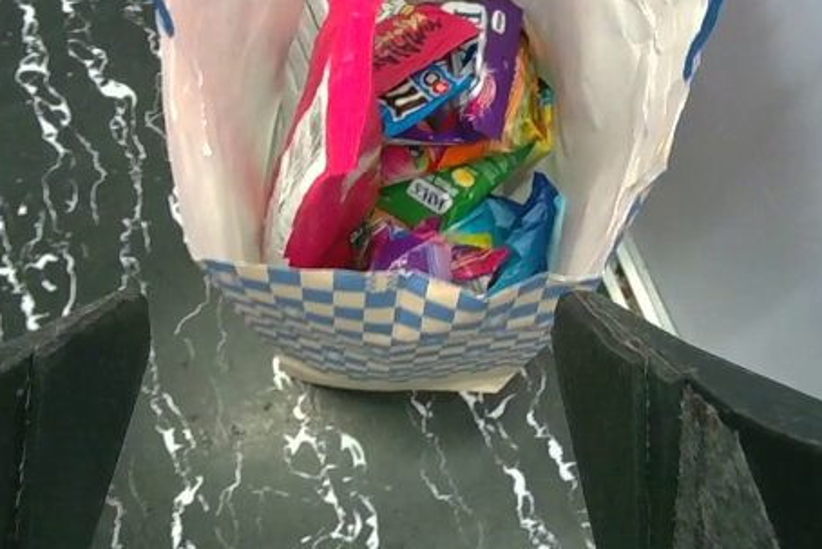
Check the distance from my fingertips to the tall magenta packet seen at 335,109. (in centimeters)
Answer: 15.6 centimeters.
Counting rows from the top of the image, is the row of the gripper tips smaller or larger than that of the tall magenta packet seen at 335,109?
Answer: Larger.
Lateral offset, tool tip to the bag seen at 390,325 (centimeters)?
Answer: Right 0.9 centimeters.
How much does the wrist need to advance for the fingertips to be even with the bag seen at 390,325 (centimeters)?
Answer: 6.4 centimeters.
